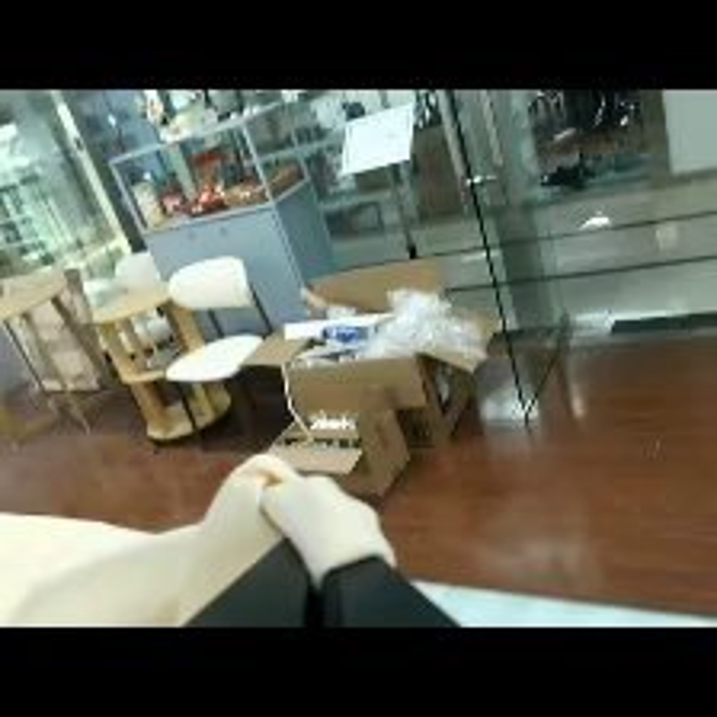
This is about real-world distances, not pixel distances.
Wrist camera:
The distance of the spot at pixel (193, 286) from the spot at pixel (347, 609) is about 3516mm.
Straight-line distance, the spot at pixel (446, 606) to the spot at pixel (379, 606): 813mm.
The distance between the camera and the spot at pixel (193, 286) comes out to 3559mm.
Seen from the camera, the spot at pixel (347, 609) lies at a depth of 140mm.
The spot at pixel (456, 340) has a depth from the camera of 2773mm.
Relative to the spot at pixel (388, 600), the spot at pixel (446, 606) is further back by 765mm.
